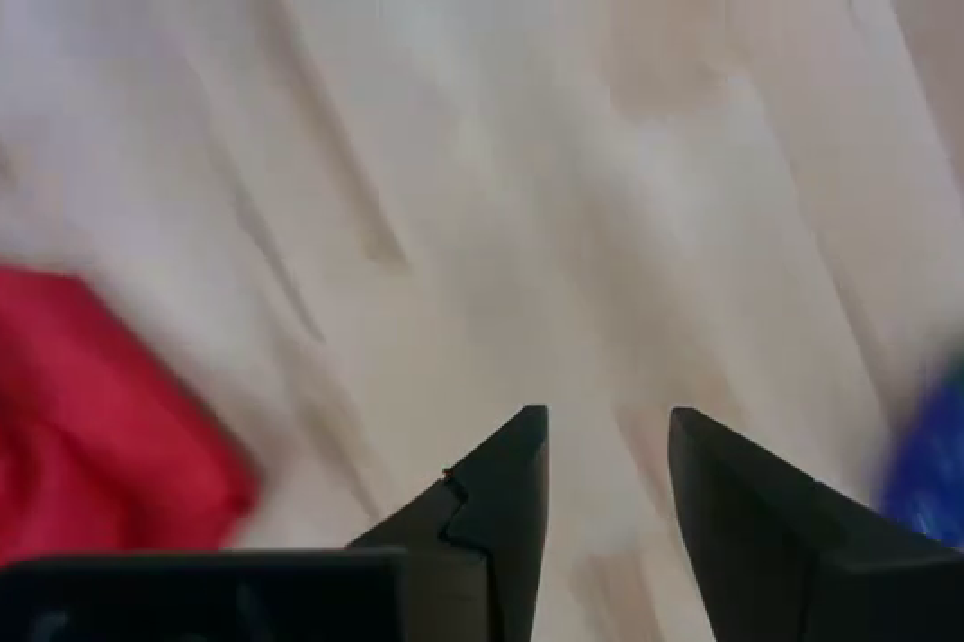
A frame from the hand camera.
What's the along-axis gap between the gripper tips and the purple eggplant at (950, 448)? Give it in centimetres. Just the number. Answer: 6.1
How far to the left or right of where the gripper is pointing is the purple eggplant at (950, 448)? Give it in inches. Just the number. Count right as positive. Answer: 4.4
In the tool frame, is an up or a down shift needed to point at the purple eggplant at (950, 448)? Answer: down
